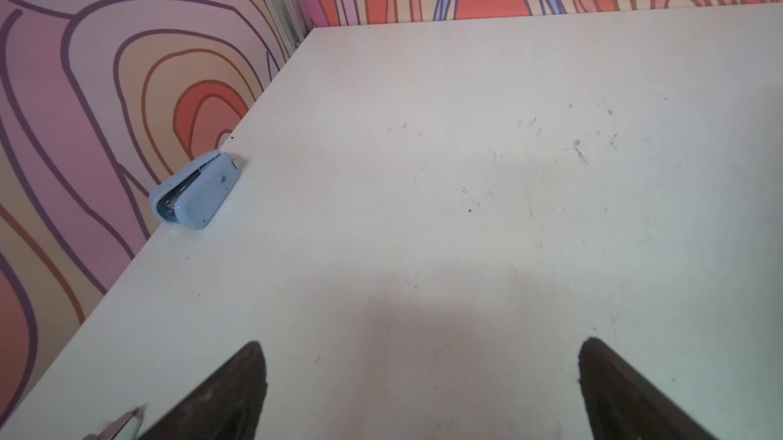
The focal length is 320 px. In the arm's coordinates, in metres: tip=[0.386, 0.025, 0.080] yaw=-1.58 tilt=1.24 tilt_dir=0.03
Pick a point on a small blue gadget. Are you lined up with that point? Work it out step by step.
Small blue gadget: at (194, 193)
Spot straight below the gripper: (433, 410)
Offset right in the image ≈ -0.161 m
Offset up in the image ≈ 0.119 m
Image right, in the arm's axes = (cos(yaw), sin(yaw)) = (cos(-1.58), sin(-1.58)) = (-0.009, -1.000)
Image up, in the arm's axes = (-sin(yaw), cos(yaw)) = (1.000, -0.009)
Move = offset right * image right + offset up * image up = -0.161 * (-0.009, -1.000) + 0.119 * (1.000, -0.009) = (0.120, 0.160) m
Goal = tip + move = (0.386, 0.025) + (0.120, 0.160) = (0.506, 0.185) m
Distance to move = sqrt(0.120^2 + 0.160^2) = 0.200 m
Lined up (within 0.02 m)? 0.200 >= 0.02, so no
